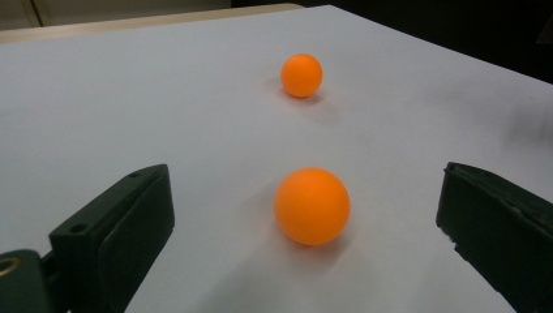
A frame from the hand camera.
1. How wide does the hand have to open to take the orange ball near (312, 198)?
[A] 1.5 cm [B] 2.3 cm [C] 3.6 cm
C
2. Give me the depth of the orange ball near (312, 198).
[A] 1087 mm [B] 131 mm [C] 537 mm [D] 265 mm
B
